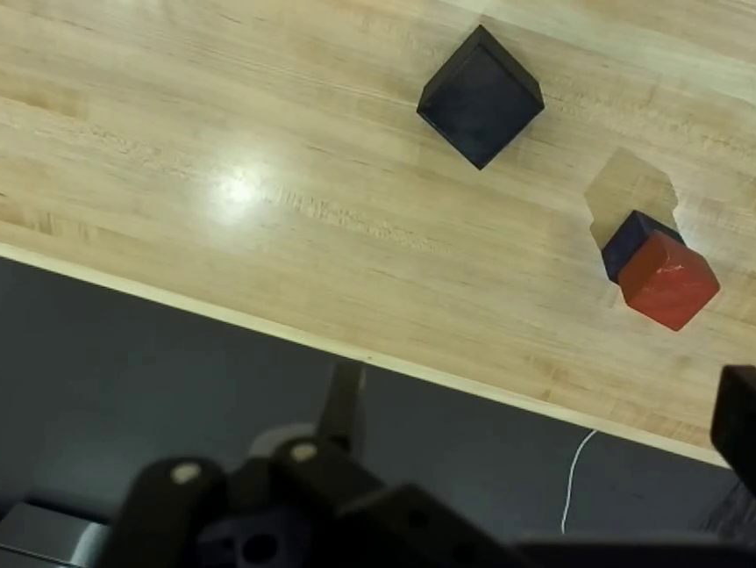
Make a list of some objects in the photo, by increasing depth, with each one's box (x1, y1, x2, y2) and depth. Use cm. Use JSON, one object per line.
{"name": "black cube", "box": [417, 25, 545, 169], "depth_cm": 45.7}
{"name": "red cube", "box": [619, 232, 720, 331], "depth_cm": 48.5}
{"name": "dark blue cube", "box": [602, 210, 684, 284], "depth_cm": 54.1}

